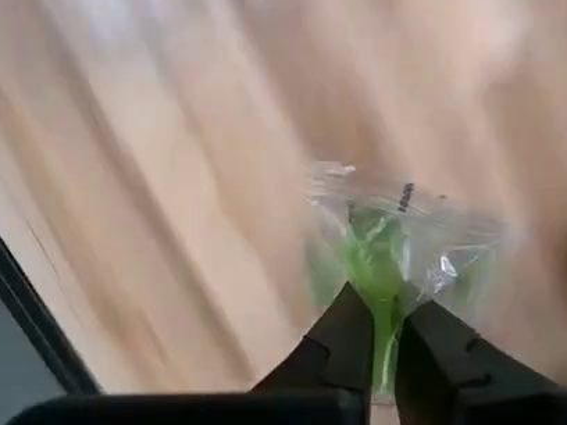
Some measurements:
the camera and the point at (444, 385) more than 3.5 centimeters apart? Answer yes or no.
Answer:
Yes.
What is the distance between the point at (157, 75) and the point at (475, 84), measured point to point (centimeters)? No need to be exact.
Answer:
Somewhere around 17 centimeters.
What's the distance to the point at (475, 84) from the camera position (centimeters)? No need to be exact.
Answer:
Depth: 23 centimeters.
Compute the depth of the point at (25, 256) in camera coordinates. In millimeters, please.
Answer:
It's about 284 millimeters away.
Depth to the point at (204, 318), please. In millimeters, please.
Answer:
Maybe 276 millimeters.
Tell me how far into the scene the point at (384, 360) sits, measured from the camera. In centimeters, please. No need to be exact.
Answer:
Roughly 9 centimeters.
